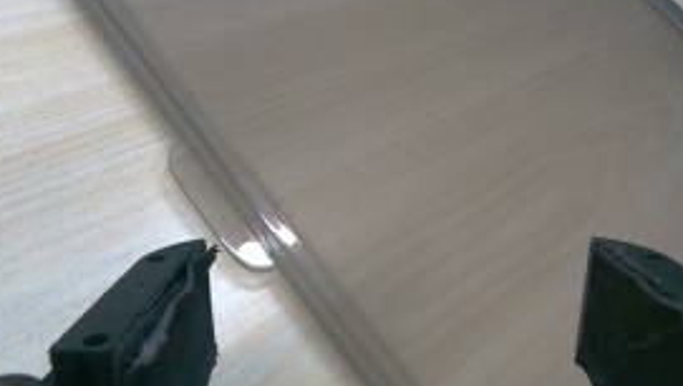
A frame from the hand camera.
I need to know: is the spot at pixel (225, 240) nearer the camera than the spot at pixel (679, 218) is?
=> yes
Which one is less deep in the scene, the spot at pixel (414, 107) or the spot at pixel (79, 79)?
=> the spot at pixel (79, 79)
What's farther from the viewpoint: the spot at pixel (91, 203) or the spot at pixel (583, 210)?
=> the spot at pixel (583, 210)
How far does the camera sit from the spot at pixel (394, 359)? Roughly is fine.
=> 14 centimetres
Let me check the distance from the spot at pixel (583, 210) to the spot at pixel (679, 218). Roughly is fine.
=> 5 centimetres
